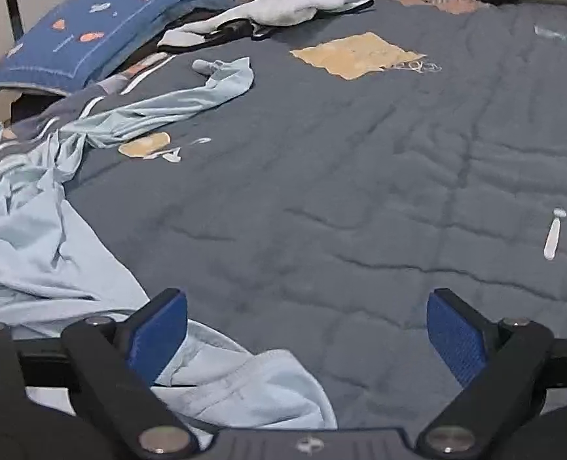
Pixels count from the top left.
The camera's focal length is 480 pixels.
Input: What's the depth to the spot at pixel (501, 91)?
A. 596 millimeters
B. 1237 millimeters
Output: A. 596 millimeters
Input: How far off is the spot at pixel (128, 54) from the spot at pixel (2, 74)?
A. 586 millimeters
B. 1005 millimeters
C. 342 millimeters
Output: C. 342 millimeters
Input: Tell me the distance from the viewpoint to the spot at pixel (215, 456).
A. 171 millimeters
B. 300 millimeters
C. 98 millimeters
D. 56 millimeters
Output: D. 56 millimeters
Input: How far away from the viewer does the spot at pixel (16, 267) sit?
A. 156 millimeters
B. 36 millimeters
C. 74 millimeters
D. 327 millimeters
Output: D. 327 millimeters
Input: in the picture how much farther away the spot at pixel (128, 54) is than the spot at pixel (400, 239)
A. 935 millimeters
B. 638 millimeters
C. 1370 millimeters
D. 2007 millimeters
Output: B. 638 millimeters
Input: If I drew a straight line from the spot at pixel (16, 267) to the spot at pixel (400, 239), how long would it be?
A. 293 millimeters
B. 618 millimeters
Output: A. 293 millimeters
